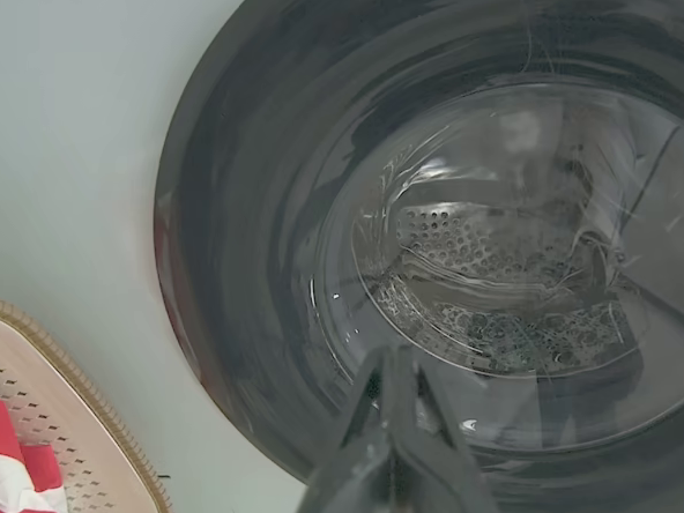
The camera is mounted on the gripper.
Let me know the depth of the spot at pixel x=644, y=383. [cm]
41.7
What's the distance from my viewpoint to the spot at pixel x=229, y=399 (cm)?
44.2
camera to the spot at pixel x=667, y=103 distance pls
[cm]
31.2
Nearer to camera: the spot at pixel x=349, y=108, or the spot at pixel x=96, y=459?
spot at pixel x=349, y=108
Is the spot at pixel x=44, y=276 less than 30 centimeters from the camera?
No.
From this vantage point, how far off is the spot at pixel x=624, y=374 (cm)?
42.6
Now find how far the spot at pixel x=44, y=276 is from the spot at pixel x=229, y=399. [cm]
17.9
